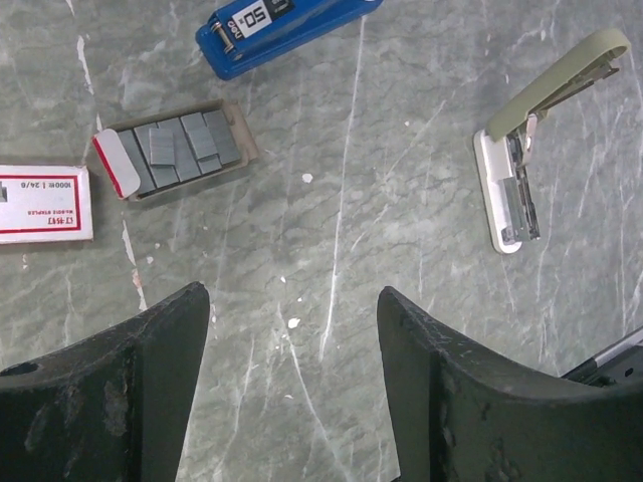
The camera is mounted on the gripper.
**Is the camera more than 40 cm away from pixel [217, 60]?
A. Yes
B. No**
B.

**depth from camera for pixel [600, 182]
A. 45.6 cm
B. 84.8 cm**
A.

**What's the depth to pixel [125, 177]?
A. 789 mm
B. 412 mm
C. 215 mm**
C.

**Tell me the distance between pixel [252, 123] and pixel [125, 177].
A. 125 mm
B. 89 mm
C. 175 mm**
B.

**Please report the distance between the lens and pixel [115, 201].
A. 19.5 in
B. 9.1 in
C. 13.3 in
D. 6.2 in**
B.

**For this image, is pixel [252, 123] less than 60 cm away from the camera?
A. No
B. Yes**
B.

